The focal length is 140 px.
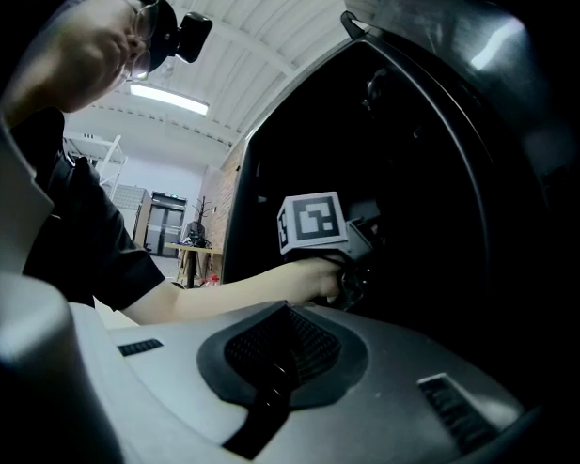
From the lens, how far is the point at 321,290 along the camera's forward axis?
0.179 meters

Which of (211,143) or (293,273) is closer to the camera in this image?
(293,273)

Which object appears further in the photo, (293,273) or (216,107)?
(216,107)

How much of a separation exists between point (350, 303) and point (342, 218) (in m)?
0.114

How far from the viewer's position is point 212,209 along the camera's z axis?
2299 mm

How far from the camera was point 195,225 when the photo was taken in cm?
223.0

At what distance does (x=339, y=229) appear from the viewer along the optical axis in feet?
0.518

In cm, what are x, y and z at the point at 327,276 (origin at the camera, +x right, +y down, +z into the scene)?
(4.9, 5.9, 17.9)

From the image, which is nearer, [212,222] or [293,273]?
[293,273]

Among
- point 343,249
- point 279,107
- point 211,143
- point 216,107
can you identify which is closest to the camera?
point 343,249

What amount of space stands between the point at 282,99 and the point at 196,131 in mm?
3018

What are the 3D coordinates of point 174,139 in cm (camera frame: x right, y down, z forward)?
(-214.6, -172.5, 189.9)

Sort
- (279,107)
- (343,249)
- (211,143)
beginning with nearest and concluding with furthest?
(343,249) → (279,107) → (211,143)

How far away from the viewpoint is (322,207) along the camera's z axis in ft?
0.542

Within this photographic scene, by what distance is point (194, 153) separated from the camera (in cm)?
218.5

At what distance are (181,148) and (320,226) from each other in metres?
3.192

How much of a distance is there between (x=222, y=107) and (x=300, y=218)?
2.635m

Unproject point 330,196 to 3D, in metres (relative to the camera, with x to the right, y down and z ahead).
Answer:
(0.049, -0.043, 0.167)

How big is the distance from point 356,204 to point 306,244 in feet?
1.043

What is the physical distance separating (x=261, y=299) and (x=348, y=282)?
115 mm

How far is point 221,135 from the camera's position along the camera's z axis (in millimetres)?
2073

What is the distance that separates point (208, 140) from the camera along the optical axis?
7.285ft

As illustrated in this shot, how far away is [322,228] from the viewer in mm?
160
